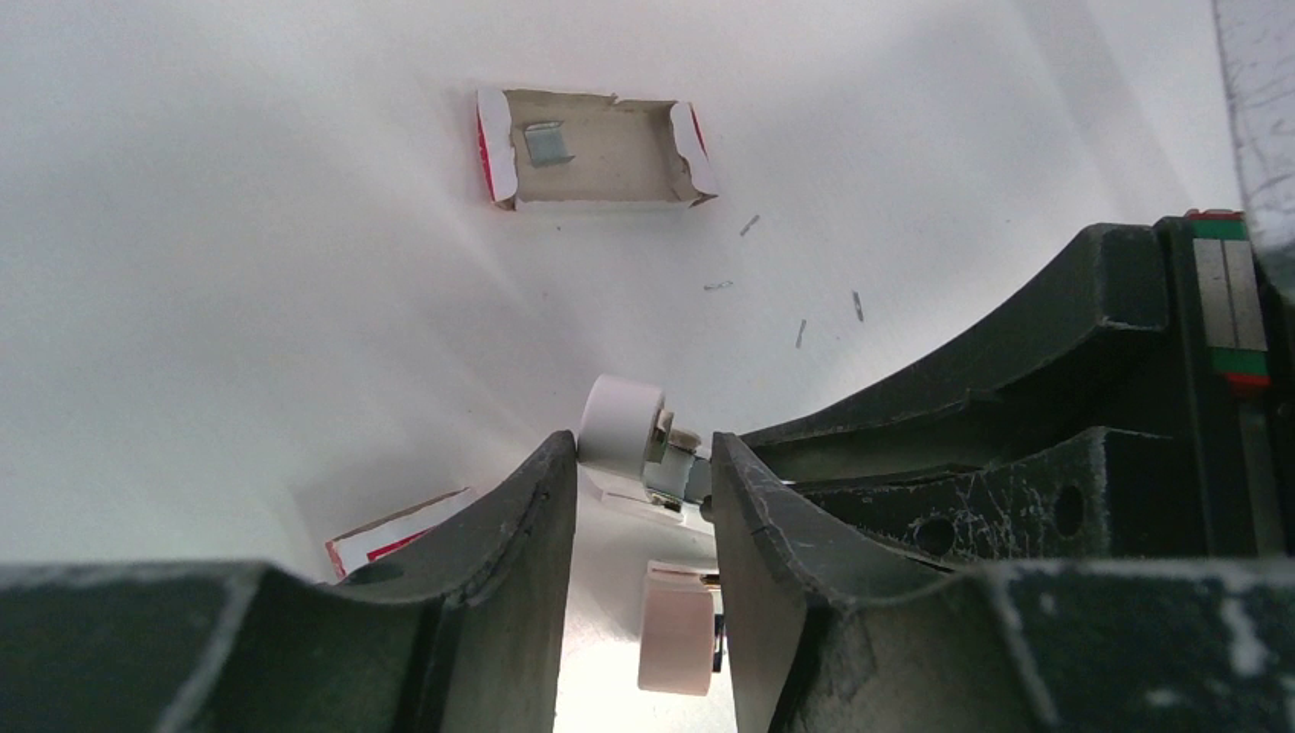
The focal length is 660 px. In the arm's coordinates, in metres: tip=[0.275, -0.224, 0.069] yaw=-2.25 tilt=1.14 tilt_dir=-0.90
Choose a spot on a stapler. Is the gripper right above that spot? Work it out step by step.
Stapler: at (626, 428)
Spot straight below the gripper: (643, 448)
Error right in the image ≈ -0.005 m
Error up in the image ≈ 0.003 m
Image right, in the arm's axes = (cos(yaw), sin(yaw)) = (cos(-2.25), sin(-2.25)) = (-0.628, -0.778)
Image up, in the arm's axes = (-sin(yaw), cos(yaw)) = (0.778, -0.628)
Move = error right * image right + error up * image up = -0.005 * (-0.628, -0.778) + 0.003 * (0.778, -0.628) = (0.005, 0.002) m
Goal = tip + move = (0.275, -0.224) + (0.005, 0.002) = (0.280, -0.222) m
Distance to move = sqrt(0.005^2 + 0.002^2) = 0.005 m
Lined up (within 0.02 m)? 0.005 < 0.02, so yes
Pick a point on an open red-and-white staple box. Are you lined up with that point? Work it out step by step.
Open red-and-white staple box: at (596, 148)
Spot straight below the gripper: (643, 448)
Error right in the image ≈ 0.010 m (measured in the arm's xy plane; from this camera angle, the point appears left of the landing spot)
Error up in the image ≈ 0.108 m
Image right, in the arm's axes = (cos(yaw), sin(yaw)) = (cos(-2.25), sin(-2.25)) = (-0.628, -0.778)
Image up, in the arm's axes = (-sin(yaw), cos(yaw)) = (0.778, -0.628)
Move = error right * image right + error up * image up = 0.010 * (-0.628, -0.778) + 0.108 * (0.778, -0.628) = (0.078, -0.076) m
Goal = tip + move = (0.275, -0.224) + (0.078, -0.076) = (0.353, -0.300) m
Distance to move = sqrt(0.078^2 + (-0.076)^2) = 0.109 m
Lined up (within 0.02 m)? 0.109 >= 0.02, so no
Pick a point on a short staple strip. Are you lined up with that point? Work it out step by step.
Short staple strip: at (547, 142)
Spot straight below the gripper: (643, 448)
Error right in the image ≈ -0.008 m
Error up in the image ≈ 0.105 m
Image right, in the arm's axes = (cos(yaw), sin(yaw)) = (cos(-2.25), sin(-2.25)) = (-0.628, -0.778)
Image up, in the arm's axes = (-sin(yaw), cos(yaw)) = (0.778, -0.628)
Move = error right * image right + error up * image up = -0.008 * (-0.628, -0.778) + 0.105 * (0.778, -0.628) = (0.087, -0.060) m
Goal = tip + move = (0.275, -0.224) + (0.087, -0.060) = (0.362, -0.284) m
Distance to move = sqrt(0.087^2 + (-0.060)^2) = 0.106 m
Lined up (within 0.02 m)? 0.106 >= 0.02, so no
